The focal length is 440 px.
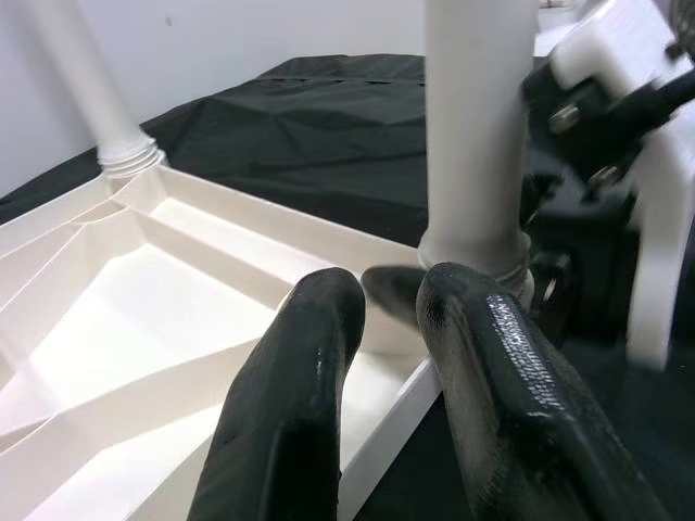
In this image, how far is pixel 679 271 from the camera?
13.0 centimetres

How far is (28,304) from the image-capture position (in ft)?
0.866

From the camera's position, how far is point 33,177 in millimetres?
421

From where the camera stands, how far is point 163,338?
24.8 cm

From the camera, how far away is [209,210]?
33.7 centimetres

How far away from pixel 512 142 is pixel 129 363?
21.6 cm

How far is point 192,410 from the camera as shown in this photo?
203 mm

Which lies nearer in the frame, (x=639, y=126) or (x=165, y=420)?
(x=639, y=126)

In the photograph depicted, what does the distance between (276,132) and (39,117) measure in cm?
22.0

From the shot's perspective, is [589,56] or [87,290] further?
[87,290]

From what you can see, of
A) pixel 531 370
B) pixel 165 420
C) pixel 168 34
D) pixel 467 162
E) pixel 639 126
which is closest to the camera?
pixel 531 370

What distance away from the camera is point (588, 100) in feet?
0.380

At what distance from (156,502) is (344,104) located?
1.321 feet

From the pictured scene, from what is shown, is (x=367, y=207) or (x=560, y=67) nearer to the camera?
(x=560, y=67)

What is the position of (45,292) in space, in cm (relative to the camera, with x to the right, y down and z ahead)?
(-18.9, 2.0, 27.2)

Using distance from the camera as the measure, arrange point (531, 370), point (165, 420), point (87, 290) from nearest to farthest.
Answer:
1. point (531, 370)
2. point (165, 420)
3. point (87, 290)

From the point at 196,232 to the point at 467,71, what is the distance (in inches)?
9.47

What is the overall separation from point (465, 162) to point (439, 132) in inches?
0.55

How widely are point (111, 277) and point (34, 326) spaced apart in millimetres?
55

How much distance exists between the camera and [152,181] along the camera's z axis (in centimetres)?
35.5

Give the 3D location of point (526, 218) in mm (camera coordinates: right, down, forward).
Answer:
(74, -18, 190)

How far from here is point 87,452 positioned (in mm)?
190

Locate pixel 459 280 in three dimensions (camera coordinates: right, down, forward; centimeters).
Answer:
(2.0, 0.4, 8.1)
